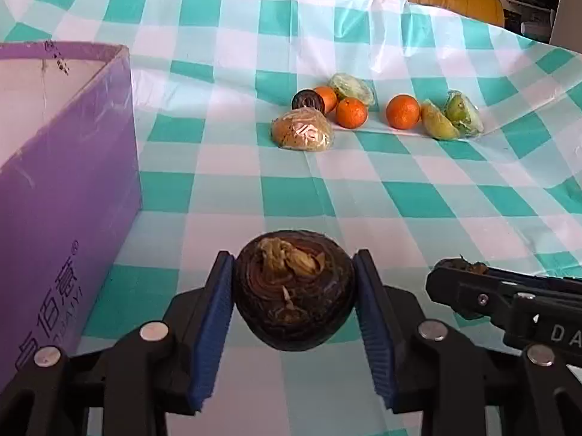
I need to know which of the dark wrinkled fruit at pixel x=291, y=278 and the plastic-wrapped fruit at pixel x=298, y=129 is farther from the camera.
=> the plastic-wrapped fruit
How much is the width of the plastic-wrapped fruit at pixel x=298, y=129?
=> roughly 63mm
